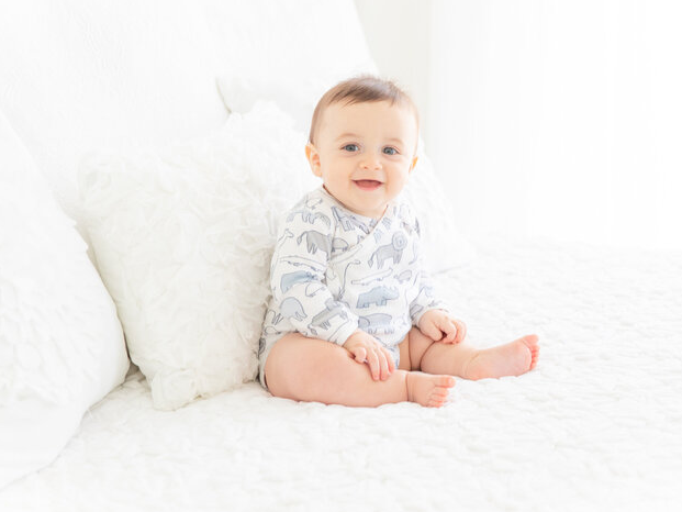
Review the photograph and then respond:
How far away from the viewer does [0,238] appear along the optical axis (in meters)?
1.05

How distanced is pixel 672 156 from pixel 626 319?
1.22m

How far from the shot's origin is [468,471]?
3.06 ft

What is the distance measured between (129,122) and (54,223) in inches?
13.0

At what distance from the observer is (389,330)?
4.31 feet

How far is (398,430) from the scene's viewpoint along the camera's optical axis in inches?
40.8

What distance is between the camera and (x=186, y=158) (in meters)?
1.30

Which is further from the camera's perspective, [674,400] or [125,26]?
[125,26]

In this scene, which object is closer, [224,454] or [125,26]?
[224,454]

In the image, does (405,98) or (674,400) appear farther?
(405,98)

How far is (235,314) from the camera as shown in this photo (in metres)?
1.24

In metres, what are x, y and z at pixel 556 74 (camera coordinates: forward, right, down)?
(2.58, 0.64, -0.54)

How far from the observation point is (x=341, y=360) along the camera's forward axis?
3.85 feet

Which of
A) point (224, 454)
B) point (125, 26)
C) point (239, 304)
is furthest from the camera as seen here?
point (125, 26)

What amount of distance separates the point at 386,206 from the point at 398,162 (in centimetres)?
9

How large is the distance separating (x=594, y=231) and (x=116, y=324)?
181 centimetres

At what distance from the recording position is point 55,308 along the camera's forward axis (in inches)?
42.2

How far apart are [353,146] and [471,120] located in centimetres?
145

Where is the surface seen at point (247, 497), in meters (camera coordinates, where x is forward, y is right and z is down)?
(0.91, -0.10, 0.25)

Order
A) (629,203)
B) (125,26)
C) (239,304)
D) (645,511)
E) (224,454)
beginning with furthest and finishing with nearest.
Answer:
(629,203) → (125,26) → (239,304) → (224,454) → (645,511)

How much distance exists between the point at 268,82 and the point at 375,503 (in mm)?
999

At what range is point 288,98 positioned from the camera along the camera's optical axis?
1.67 metres

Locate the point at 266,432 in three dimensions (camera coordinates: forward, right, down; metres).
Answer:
(1.06, -0.09, 0.22)
